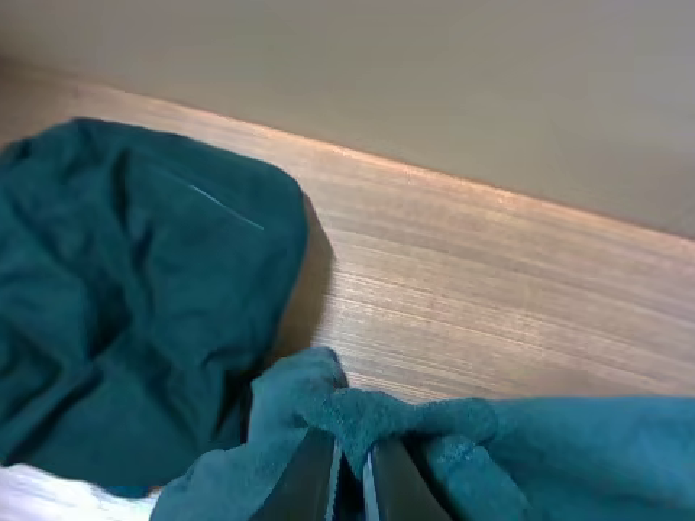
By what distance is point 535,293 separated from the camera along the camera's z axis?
0.462 metres

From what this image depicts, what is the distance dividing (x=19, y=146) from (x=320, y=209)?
276mm

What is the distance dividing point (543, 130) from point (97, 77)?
1.700 ft

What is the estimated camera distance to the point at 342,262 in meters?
0.475

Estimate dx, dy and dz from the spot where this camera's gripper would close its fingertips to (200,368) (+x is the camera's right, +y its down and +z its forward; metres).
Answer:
(-0.106, 0.043, 0.242)

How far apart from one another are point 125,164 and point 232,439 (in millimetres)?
253

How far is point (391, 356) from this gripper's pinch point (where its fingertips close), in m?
0.344

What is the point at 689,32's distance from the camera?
311 millimetres

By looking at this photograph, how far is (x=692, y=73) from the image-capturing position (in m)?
0.335

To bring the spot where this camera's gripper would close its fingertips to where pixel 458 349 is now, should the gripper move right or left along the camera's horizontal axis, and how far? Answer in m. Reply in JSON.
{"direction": "right", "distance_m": 0.102}

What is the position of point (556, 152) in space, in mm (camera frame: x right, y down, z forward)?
(201, -104, 446)

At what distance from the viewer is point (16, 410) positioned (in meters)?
0.307

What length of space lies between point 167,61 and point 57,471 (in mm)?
405

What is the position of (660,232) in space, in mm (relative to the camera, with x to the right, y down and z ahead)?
(338, -30, 495)

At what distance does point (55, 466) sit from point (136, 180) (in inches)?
8.88

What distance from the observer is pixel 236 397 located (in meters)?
0.338

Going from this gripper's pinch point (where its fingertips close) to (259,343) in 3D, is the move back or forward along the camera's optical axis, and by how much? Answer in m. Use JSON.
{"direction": "forward", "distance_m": 0.263}

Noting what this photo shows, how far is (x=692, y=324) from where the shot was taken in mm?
449

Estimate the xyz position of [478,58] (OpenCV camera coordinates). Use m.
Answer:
(0.108, -0.166, 0.383)

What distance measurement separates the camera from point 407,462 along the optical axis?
6.9cm

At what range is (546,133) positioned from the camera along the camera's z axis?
430 mm

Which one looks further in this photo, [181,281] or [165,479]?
[181,281]

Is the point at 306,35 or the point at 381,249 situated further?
the point at 381,249

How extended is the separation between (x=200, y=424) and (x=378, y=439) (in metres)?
0.276

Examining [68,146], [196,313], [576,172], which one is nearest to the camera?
[196,313]

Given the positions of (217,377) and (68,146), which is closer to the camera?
(217,377)

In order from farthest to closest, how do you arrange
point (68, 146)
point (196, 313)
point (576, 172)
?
point (576, 172), point (68, 146), point (196, 313)
